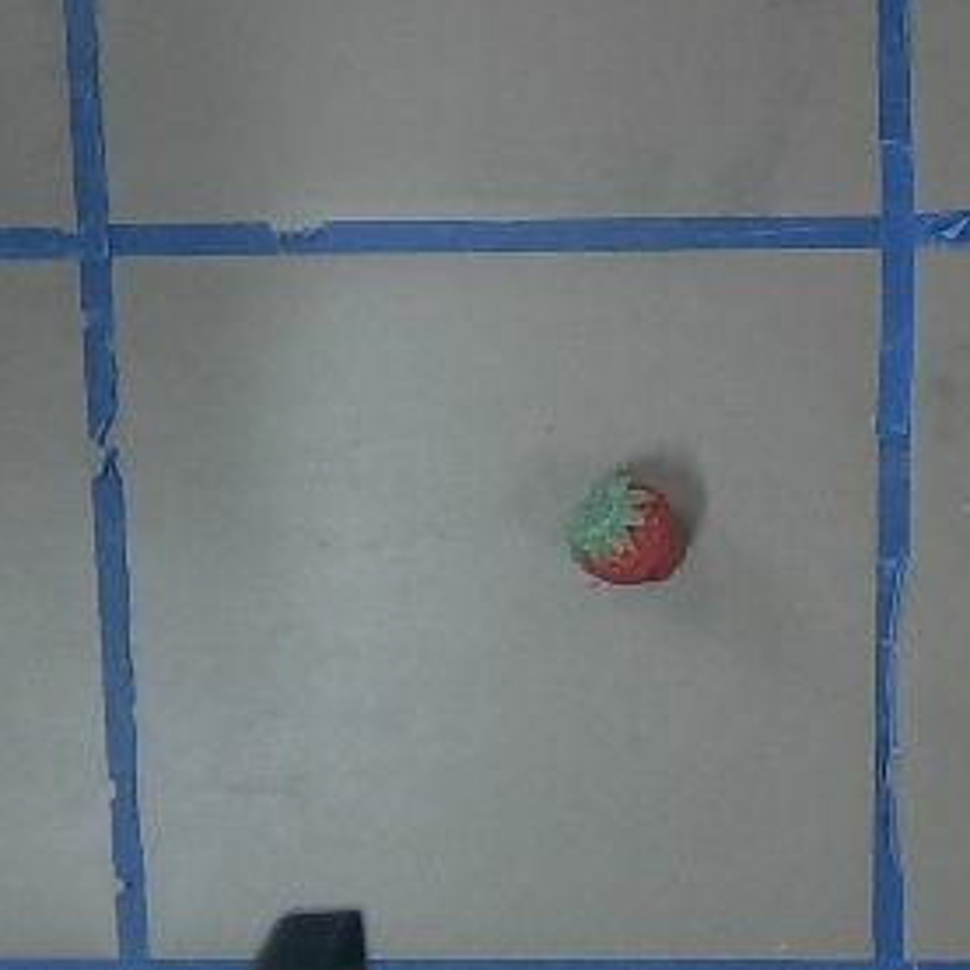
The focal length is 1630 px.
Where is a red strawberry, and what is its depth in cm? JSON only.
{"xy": [628, 541], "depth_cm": 47.0}
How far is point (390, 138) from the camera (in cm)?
48.3
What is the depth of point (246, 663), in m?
0.51
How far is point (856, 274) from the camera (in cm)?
48.5
